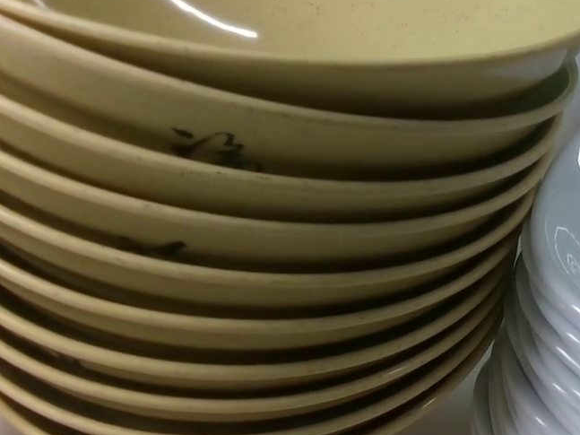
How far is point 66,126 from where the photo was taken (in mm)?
194

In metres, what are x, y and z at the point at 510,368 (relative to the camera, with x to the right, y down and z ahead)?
(0.075, 0.052, 0.272)

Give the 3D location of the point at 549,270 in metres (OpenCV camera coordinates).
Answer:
(0.080, 0.017, 0.243)

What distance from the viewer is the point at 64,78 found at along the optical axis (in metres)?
0.190

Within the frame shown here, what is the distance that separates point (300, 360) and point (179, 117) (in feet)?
0.273

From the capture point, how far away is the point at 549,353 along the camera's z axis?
0.804 ft

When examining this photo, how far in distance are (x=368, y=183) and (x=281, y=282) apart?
0.110 feet

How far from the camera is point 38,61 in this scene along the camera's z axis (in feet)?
0.626

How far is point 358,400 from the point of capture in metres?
0.255

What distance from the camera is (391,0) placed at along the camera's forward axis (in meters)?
0.339

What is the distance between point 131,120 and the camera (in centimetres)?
19.3

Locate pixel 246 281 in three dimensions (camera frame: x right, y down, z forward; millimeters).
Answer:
(-11, 16, 205)

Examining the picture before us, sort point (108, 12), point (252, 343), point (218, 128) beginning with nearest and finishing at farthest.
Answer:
1. point (218, 128)
2. point (252, 343)
3. point (108, 12)

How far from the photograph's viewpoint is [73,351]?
0.228 meters

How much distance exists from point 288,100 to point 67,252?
7.0 centimetres

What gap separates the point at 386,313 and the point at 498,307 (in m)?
0.069

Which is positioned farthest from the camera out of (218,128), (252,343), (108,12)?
(108,12)

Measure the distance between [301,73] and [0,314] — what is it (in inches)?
4.48

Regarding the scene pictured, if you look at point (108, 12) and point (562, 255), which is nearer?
point (562, 255)

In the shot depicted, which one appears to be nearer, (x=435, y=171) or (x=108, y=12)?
(x=435, y=171)

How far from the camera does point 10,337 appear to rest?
0.245 m

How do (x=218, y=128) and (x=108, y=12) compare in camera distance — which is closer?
(x=218, y=128)

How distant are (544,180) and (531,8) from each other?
0.071m
